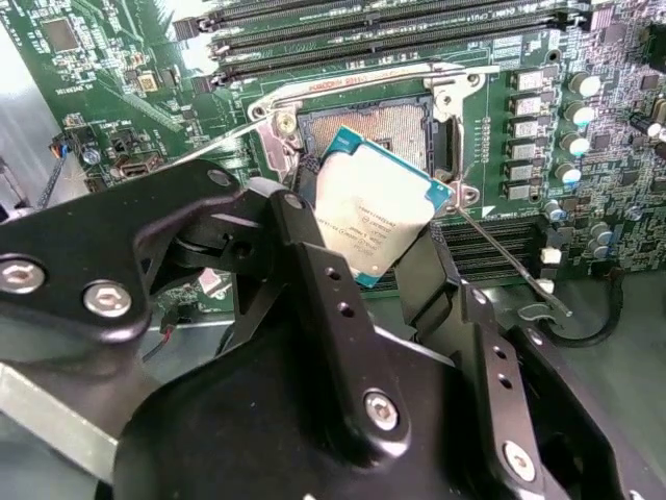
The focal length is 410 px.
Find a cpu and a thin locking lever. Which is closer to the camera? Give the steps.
Cpu: at (368, 214), depth ≈ 14.8 cm
Thin locking lever: at (518, 267), depth ≈ 21.6 cm
Depths: 14.8 < 21.6
Answer: cpu
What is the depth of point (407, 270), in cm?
15.5
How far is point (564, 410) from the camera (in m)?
0.098
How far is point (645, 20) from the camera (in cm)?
15.8
